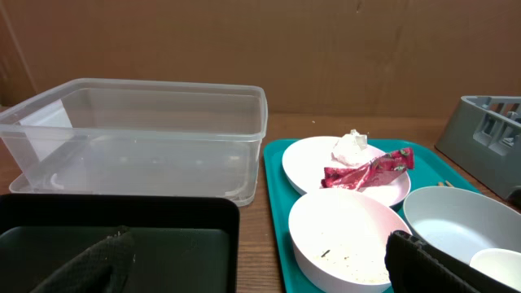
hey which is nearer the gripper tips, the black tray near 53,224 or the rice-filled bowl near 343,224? rice-filled bowl
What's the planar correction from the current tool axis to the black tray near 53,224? left: 235 mm; down: 136 mm
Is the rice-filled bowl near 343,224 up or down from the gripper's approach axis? down
